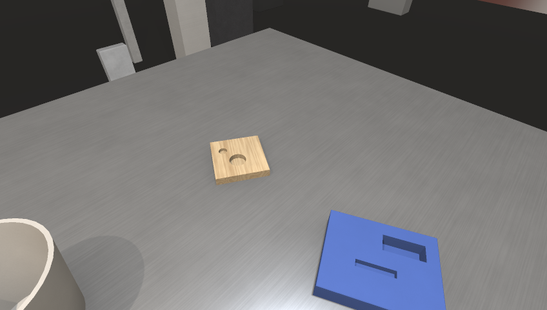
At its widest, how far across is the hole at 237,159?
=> roughly 2 centimetres
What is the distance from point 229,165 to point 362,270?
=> roughly 18 centimetres
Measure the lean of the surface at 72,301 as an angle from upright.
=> roughly 10 deg
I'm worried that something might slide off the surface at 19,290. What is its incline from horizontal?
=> roughly 80 deg
